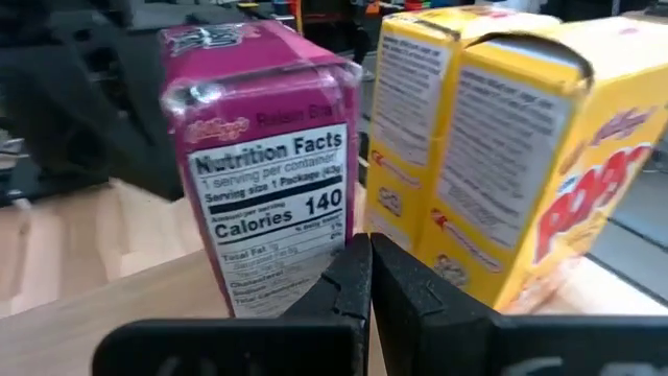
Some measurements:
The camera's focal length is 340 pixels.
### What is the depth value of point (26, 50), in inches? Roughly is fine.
About 5 in

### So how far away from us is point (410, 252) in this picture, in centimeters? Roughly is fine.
About 17 cm

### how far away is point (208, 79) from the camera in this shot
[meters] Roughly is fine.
About 0.07 m

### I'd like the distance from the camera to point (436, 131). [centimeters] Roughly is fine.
About 13 cm

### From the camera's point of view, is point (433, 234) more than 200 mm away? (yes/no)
No

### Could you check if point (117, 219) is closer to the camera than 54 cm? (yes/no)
Yes

